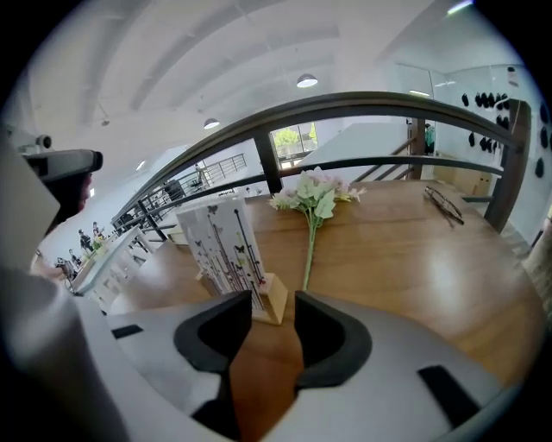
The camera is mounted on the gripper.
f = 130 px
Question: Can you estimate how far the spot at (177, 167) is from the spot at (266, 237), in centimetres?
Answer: My estimate is 69.9 cm.

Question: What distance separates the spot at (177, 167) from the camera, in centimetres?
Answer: It's roughly 58.4 cm from the lens.

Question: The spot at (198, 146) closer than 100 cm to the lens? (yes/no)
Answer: Yes.

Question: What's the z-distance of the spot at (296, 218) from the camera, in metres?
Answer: Close to 0.296 m.

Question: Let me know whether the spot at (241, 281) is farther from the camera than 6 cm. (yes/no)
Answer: Yes.

